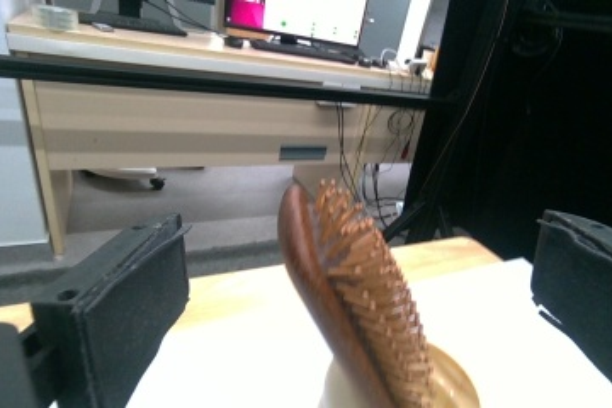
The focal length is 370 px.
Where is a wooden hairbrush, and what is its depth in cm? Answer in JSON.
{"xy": [345, 276], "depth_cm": 13.6}
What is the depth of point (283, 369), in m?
0.33
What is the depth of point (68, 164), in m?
1.19
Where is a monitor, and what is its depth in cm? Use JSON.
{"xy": [315, 21], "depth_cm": 160.5}
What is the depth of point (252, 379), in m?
0.31
